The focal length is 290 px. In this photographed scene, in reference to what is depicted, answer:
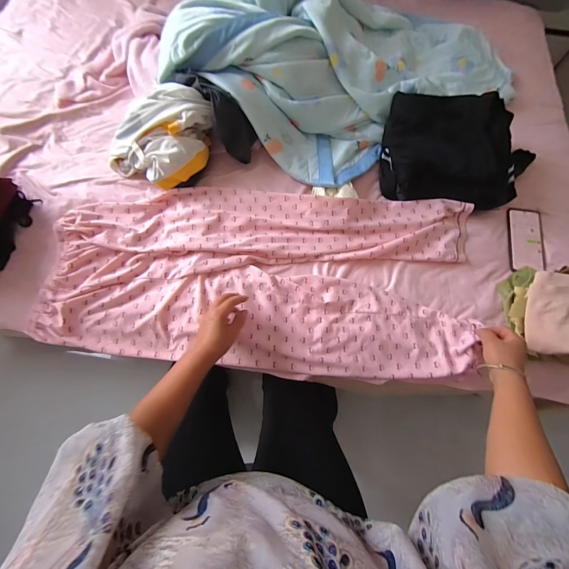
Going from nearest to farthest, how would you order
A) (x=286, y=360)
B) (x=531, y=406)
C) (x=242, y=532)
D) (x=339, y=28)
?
(x=242, y=532) < (x=531, y=406) < (x=286, y=360) < (x=339, y=28)

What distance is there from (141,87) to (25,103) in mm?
308

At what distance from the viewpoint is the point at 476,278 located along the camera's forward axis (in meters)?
0.650

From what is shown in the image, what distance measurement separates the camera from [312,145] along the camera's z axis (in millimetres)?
743

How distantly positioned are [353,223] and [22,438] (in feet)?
5.197

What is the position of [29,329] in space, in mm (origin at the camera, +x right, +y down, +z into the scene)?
(-523, 92, 587)

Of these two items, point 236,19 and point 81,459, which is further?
point 236,19

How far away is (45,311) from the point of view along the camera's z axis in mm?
590

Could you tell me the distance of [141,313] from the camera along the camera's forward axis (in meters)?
0.590

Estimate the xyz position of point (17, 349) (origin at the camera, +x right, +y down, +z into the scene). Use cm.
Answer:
(-115.9, 28.0, 124.0)

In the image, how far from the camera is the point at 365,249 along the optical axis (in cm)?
64.7

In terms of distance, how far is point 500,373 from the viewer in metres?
0.463

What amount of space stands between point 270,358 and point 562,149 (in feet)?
3.153

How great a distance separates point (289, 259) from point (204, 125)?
36.1 cm

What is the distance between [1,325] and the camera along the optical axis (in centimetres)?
64.0

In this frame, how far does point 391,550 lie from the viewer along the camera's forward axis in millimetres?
317

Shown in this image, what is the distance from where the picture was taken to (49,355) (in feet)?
4.377

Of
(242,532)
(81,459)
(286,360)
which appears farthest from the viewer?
(286,360)

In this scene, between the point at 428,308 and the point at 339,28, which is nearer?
the point at 428,308

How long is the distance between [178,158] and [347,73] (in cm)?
45.9

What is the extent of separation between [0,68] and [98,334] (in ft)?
2.721

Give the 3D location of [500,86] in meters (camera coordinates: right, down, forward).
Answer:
(0.600, -0.552, 0.795)
